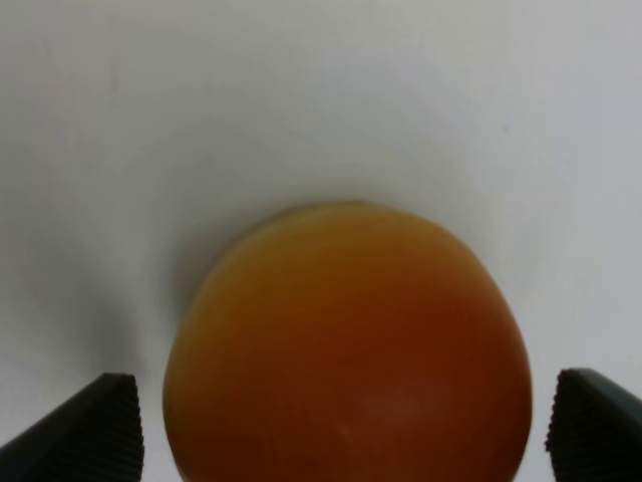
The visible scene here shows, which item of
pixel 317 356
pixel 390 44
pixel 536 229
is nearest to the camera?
pixel 317 356

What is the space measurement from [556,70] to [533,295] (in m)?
0.056

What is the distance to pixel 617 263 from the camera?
0.155m

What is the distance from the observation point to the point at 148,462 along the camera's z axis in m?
0.153

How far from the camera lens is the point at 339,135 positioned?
12.6cm

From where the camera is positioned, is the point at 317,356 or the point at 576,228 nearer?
the point at 317,356

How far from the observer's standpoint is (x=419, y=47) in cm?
12.0

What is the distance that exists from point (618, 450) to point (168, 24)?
102 millimetres

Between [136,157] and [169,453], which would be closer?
[136,157]

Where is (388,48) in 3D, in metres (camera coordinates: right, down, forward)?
(0.013, -0.037, 0.119)

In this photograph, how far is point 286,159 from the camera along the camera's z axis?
0.413 feet

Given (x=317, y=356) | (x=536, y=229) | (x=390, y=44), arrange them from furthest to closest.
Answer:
(x=536, y=229) → (x=390, y=44) → (x=317, y=356)

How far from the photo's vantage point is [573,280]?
0.155 meters

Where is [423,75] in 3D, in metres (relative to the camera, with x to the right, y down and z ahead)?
(0.021, -0.033, 0.123)

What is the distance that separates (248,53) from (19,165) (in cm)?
4.8

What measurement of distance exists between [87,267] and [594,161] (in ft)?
0.372

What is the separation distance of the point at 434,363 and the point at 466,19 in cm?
6.7

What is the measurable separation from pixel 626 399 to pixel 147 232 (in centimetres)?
9.3

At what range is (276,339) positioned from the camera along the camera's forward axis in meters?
0.099

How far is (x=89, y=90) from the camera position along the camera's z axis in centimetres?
11.3

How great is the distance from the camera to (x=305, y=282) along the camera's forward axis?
10.3 centimetres

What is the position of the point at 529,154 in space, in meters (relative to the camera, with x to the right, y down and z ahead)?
(0.046, -0.019, 0.136)
